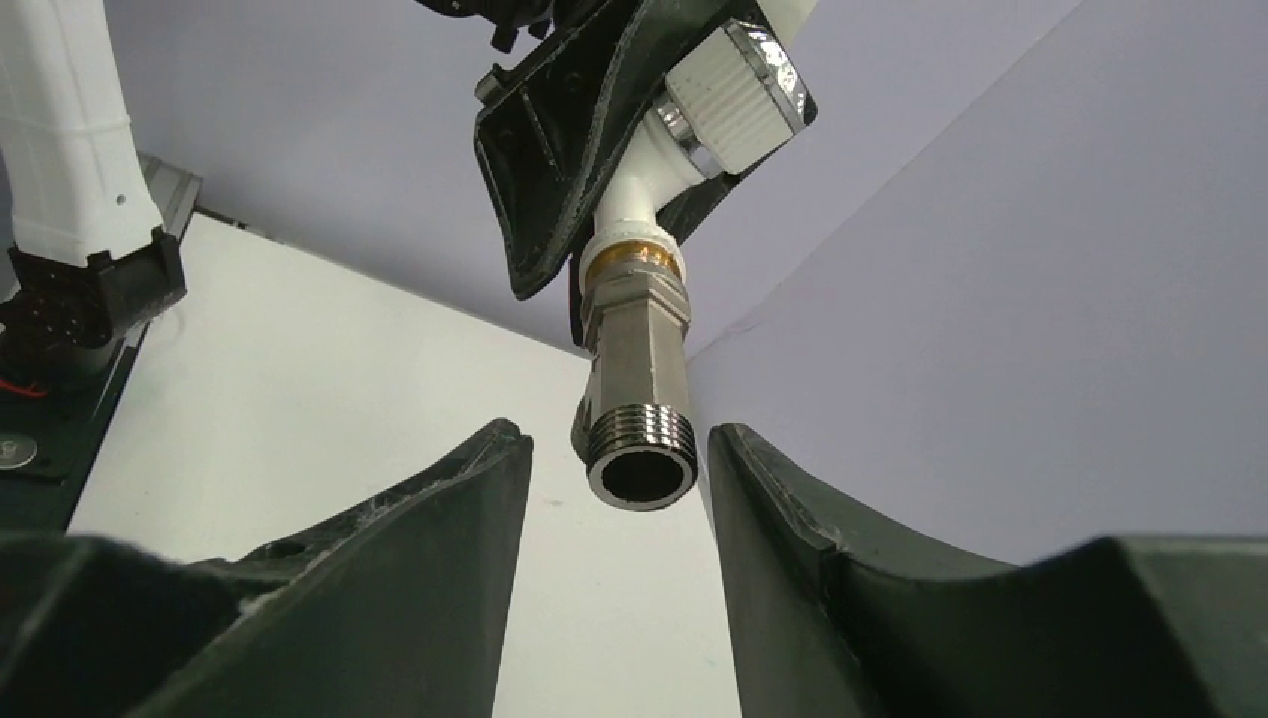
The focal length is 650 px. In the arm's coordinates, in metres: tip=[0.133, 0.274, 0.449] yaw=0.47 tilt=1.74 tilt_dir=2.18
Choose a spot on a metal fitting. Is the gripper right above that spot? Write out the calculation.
Metal fitting: at (631, 427)
Spot straight below the gripper: (618, 435)
Error right in the picture: about -0.012 m, after correcting for the viewing angle (in raw pixels, the point is right of the landing spot)
Error up in the picture: about -0.024 m
Picture right, in the arm's axes = (cos(yaw), sin(yaw)) = (cos(0.47), sin(0.47)) = (0.892, 0.453)
Picture up, in the arm's axes = (-sin(yaw), cos(yaw)) = (-0.453, 0.892)
Move = error right * picture right + error up * picture up = -0.012 * (0.892, 0.453) + (-0.024) * (-0.453, 0.892) = (0.000, -0.027) m
New position = tip + move = (0.133, 0.274) + (0.000, -0.027) = (0.133, 0.247) m
Distance to move = sqrt(0.000^2 + (-0.027)^2) = 0.027 m
Lined up (within 0.02 m)? 0.027 >= 0.02, so no
